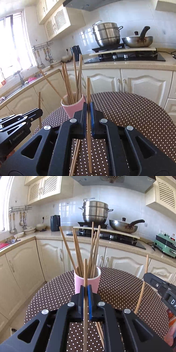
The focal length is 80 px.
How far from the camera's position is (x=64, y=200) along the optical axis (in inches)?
41.10

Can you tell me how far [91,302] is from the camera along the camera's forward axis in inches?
3.10

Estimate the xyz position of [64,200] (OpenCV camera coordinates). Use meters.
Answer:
(-0.379, -1.059, 1.036)

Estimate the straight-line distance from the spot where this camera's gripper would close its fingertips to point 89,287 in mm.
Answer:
21

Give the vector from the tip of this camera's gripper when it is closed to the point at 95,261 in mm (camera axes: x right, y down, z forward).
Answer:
(31, -46, 147)

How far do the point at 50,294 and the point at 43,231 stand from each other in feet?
3.643

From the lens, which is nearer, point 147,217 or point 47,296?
point 47,296

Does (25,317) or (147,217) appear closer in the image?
(25,317)

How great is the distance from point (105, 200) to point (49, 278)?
1396 millimetres

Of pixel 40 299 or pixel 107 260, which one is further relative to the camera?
pixel 107 260

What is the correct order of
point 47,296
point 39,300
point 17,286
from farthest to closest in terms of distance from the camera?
1. point 17,286
2. point 47,296
3. point 39,300

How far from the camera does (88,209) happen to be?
2.335 ft

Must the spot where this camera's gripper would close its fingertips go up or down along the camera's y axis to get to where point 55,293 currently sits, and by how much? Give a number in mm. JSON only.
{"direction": "down", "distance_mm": 75}

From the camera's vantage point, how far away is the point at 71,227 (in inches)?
48.51

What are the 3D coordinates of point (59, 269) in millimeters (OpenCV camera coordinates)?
(-335, 68, 956)

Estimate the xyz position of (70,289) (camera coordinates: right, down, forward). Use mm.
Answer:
(-70, 101, 322)

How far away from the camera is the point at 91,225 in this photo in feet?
2.477

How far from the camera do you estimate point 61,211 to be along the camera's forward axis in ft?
3.804

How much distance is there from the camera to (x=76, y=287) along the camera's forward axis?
10.09 inches

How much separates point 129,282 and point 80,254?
0.937 feet

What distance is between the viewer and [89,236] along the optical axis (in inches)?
29.46

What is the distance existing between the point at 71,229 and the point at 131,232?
2.597 feet

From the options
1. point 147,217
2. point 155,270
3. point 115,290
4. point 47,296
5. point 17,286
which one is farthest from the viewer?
point 147,217

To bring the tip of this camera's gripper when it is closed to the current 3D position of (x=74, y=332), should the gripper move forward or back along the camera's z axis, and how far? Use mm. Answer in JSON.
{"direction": "forward", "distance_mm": 46}

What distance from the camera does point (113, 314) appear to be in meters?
0.061

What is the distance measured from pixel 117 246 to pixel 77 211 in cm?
92.1

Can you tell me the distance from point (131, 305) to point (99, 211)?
81.8 centimetres
